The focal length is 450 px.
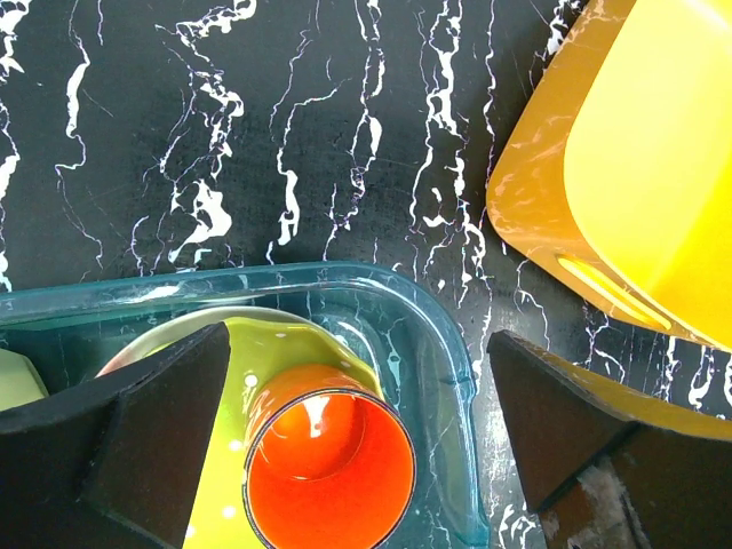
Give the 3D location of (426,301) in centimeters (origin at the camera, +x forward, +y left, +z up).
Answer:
(24.9, -3.2, -1.3)

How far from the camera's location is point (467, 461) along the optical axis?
25.9 cm

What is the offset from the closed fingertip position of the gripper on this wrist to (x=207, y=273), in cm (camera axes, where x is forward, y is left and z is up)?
(7.7, 7.9, 2.2)

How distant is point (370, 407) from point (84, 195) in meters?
0.23

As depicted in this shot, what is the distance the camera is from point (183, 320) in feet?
0.91

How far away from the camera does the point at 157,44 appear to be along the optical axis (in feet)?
0.96

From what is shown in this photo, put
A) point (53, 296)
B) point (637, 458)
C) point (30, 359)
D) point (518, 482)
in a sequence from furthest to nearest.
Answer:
point (518, 482) > point (30, 359) > point (53, 296) > point (637, 458)

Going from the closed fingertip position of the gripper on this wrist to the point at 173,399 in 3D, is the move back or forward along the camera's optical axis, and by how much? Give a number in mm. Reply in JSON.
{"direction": "back", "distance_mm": 44}

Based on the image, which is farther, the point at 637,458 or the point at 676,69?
the point at 676,69

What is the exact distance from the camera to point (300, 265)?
0.24 metres

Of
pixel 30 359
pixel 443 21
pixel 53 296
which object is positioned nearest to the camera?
pixel 53 296

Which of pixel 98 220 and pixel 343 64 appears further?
pixel 343 64

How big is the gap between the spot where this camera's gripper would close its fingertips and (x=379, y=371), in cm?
18.7

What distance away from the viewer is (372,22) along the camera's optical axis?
325 mm

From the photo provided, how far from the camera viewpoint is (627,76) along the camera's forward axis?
0.37m

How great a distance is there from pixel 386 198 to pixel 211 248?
0.13m

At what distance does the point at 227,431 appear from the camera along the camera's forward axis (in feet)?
0.94

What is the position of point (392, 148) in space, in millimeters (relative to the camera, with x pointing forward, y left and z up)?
(331, -19, 97)

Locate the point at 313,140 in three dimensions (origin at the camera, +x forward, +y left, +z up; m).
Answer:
(0.317, 0.038, 0.099)

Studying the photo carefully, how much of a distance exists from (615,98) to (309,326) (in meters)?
0.31

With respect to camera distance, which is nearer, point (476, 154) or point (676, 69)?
point (476, 154)

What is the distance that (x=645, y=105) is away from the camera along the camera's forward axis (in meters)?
0.37

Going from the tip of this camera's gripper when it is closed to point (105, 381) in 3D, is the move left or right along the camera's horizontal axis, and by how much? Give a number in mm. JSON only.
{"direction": "left", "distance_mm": 54}

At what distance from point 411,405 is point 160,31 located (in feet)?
1.03

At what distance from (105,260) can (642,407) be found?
0.30 m

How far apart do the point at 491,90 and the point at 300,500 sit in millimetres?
318

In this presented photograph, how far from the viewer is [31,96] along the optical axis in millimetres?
278
